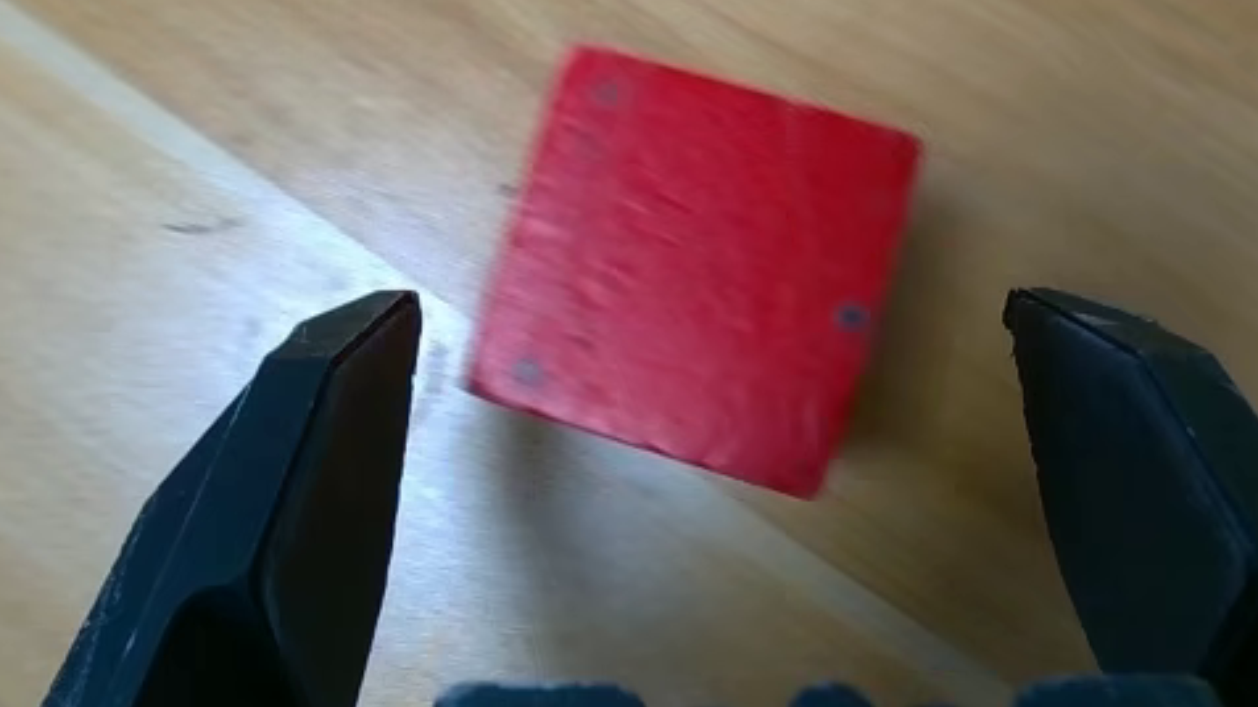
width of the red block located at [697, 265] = 4 centimeters
